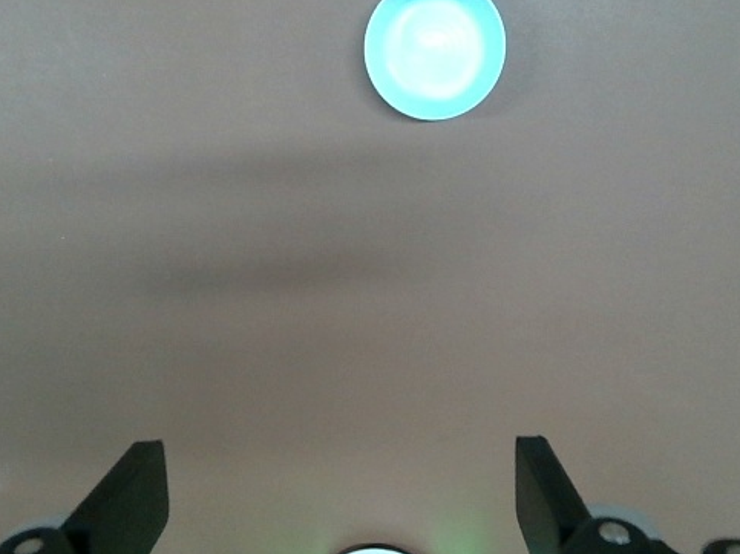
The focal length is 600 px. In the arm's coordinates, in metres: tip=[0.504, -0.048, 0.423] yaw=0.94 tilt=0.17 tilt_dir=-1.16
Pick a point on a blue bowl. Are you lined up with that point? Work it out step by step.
Blue bowl: pixel (434, 46)
Where the gripper would land: (403, 178)
Error right in the picture ≈ 0.029 m
Error up in the picture ≈ 0.121 m
Picture right, in the arm's axes = (cos(yaw), sin(yaw)) = (cos(0.94), sin(0.94)) = (0.590, 0.808)
Picture up, in the arm's axes = (-sin(yaw), cos(yaw)) = (-0.808, 0.590)
Move = error right × picture right + error up × picture up = 0.029 × (0.590, 0.808) + 0.121 × (-0.808, 0.590) = (-0.081, 0.095) m
Goal = tip + move = (0.504, -0.048) + (-0.081, 0.095) = (0.423, 0.047) m
Distance to move = √((-0.081)² + 0.095²) = 0.125 m
Lined up (within 0.02 m)? 0.125 ≥ 0.02, so no
